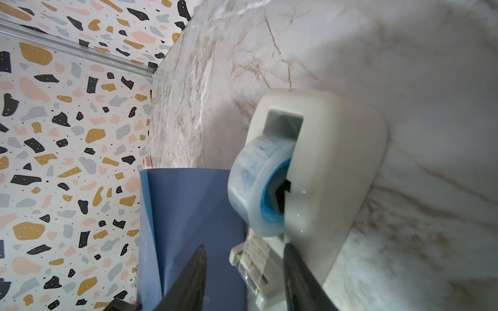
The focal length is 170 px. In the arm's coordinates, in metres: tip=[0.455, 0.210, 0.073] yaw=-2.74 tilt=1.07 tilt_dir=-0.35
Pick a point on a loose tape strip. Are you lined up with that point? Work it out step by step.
Loose tape strip: at (256, 256)
Going straight down, the gripper lands at: (269, 245)
Gap right in the picture ≈ -0.009 m
Gap up in the picture ≈ -0.007 m
Picture right, in the arm's axes = (cos(yaw), sin(yaw)) = (cos(-2.74), sin(-2.74)) = (-0.920, -0.391)
Picture up, in the arm's axes = (-sin(yaw), cos(yaw)) = (0.391, -0.920)
Move = gap right · picture right + gap up · picture up = -0.009 · (-0.920, -0.391) + (-0.007) · (0.391, -0.920) = (0.006, 0.010) m
New position = tip + move = (0.455, 0.210) + (0.006, 0.010) = (0.461, 0.220) m
Length of the move = √(0.006² + 0.010²) = 0.012 m
Lined up (within 0.02 m)? 0.012 < 0.02, so yes
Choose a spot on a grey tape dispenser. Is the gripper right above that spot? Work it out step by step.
Grey tape dispenser: at (323, 161)
Going straight down, the gripper lands at: (269, 245)
Gap right in the picture ≈ 0.046 m
Gap up in the picture ≈ 0.042 m
Picture right, in the arm's axes = (cos(yaw), sin(yaw)) = (cos(-2.74), sin(-2.74)) = (-0.920, -0.391)
Picture up, in the arm's axes = (-sin(yaw), cos(yaw)) = (0.391, -0.920)
Move = gap right · picture right + gap up · picture up = 0.046 · (-0.920, -0.391) + 0.042 · (0.391, -0.920) = (-0.026, -0.057) m
New position = tip + move = (0.455, 0.210) + (-0.026, -0.057) = (0.429, 0.153) m
Length of the move = √((-0.026)² + (-0.057)²) = 0.063 m
Lined up (within 0.02 m)? 0.063 ≥ 0.02, so no
